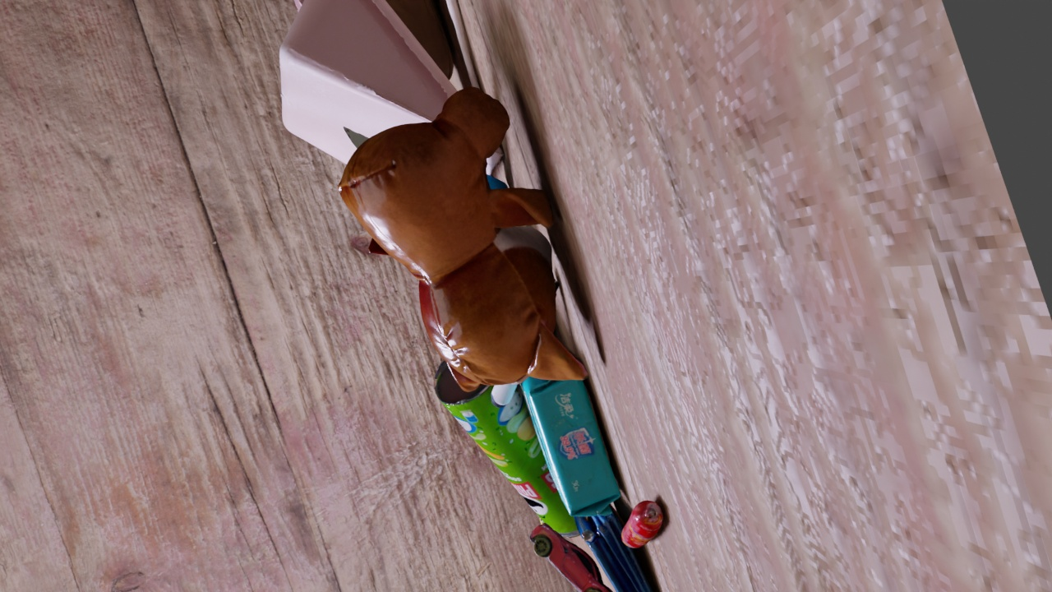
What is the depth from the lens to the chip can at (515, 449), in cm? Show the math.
Edges: (439, 366), (578, 533)
Physical span across the line of sight ≈ 21.1 cm
Span in the image = sqrt((578 - 439)^2 + (533 - 366)^2) = 217 px
Focal length ≈ 750 px
Distance from the camera = focal length * physical span / span in the image = 750 * 21.1 / 217 = 72.9 cm
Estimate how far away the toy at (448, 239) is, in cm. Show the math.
Edges: (451, 95), (583, 379)
Physical span across the line of sight ≈ 20.9 cm
Span in the image = sqrt((583 - 451)^2 + (379 - 95)^2) = 313 px
Distance from the camera = focal length * physical span / span in the image = 750 * 20.9 / 313 = 50.1 cm
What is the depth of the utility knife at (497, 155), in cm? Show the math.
Edges: (345, 127), (495, 168)
Physical span across the line of sight ≈ 12.2 cm
Span in the image = sqrt((495 - 345)^2 + (168 - 127)^2) = 156 px
Distance from the camera = focal length * physical span / span in the image = 750 * 12.2 / 156 = 58.7 cm
